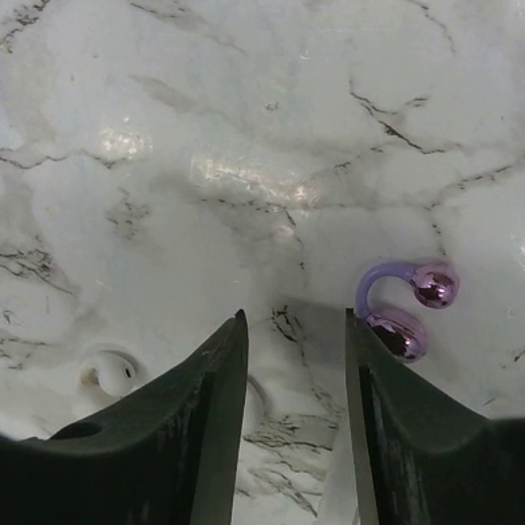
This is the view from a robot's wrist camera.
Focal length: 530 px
**What is the lateral distance, with direction, from the gripper tips to the earbud near (x=434, y=280)? Round it.**
Right 4 cm.

**How far is the earbud near (x=434, y=280) beyond where the jaws currently end, along the gripper axis? Round it.**
1 cm.

